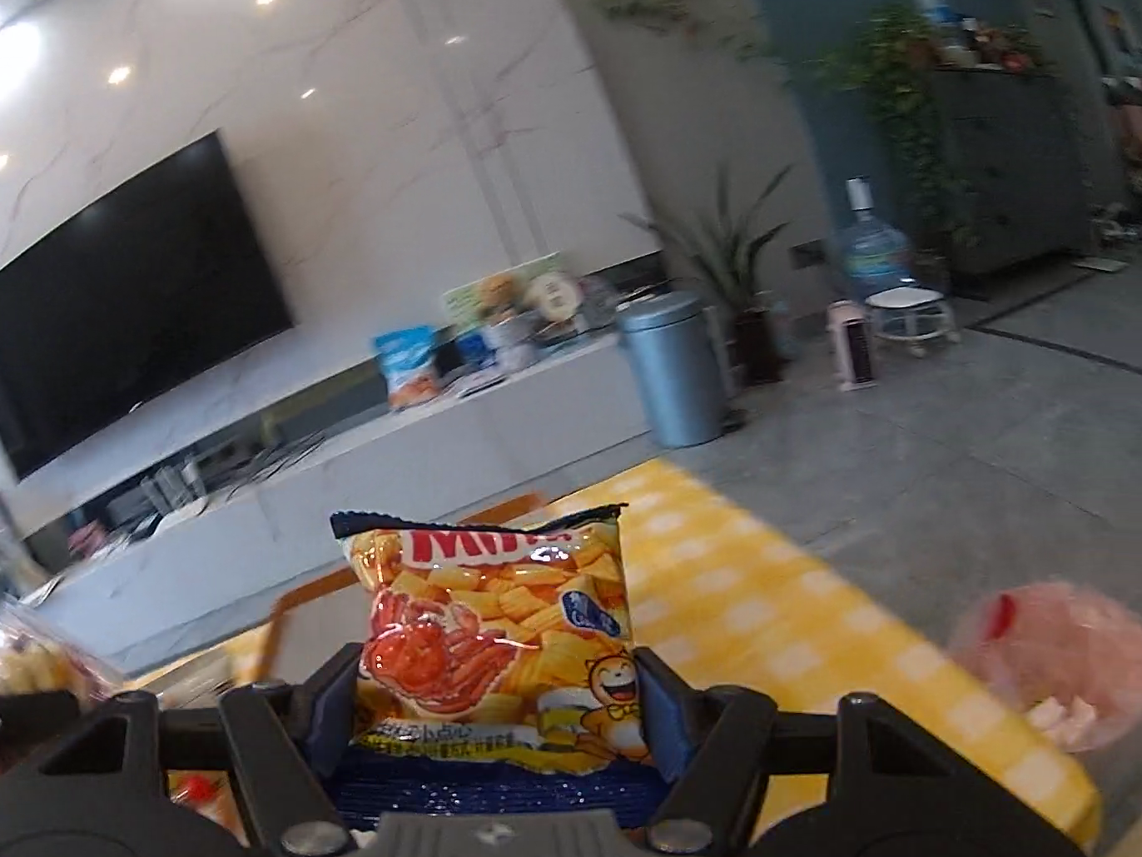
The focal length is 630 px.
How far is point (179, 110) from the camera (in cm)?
153.9
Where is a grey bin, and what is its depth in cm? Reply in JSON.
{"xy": [672, 370], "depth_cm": 161.2}
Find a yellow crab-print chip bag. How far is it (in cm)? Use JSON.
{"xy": [498, 632], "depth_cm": 12.3}
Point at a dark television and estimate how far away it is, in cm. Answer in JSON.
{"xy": [119, 299], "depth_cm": 164.3}
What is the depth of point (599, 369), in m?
1.789
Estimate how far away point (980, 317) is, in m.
1.719
